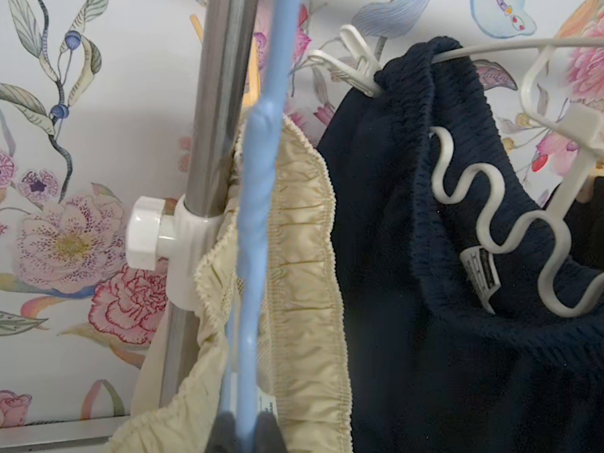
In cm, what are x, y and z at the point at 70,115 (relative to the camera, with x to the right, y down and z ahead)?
(-18.9, -8.5, 34.1)

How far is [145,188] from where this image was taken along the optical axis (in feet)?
1.32

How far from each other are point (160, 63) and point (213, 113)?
0.674ft

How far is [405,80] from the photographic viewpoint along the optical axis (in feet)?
0.94

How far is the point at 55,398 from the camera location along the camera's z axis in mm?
509

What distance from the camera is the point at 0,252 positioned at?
1.272 feet

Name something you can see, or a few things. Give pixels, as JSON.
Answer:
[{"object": "cream shorts", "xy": [299, 239]}]

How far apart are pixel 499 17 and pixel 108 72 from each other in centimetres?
35.2

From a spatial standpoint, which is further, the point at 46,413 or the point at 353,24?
the point at 46,413

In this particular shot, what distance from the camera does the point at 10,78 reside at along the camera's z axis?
309 mm

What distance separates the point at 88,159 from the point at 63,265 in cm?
11.4

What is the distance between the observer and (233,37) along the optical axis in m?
0.15

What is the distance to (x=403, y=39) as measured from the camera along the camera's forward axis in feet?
1.33

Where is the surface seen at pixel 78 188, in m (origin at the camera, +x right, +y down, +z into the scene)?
(-0.201, -0.032, 0.379)

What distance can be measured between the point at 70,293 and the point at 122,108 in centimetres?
19.8

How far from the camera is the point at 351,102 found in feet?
1.06

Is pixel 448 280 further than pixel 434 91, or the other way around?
pixel 434 91

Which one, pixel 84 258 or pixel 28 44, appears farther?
pixel 84 258
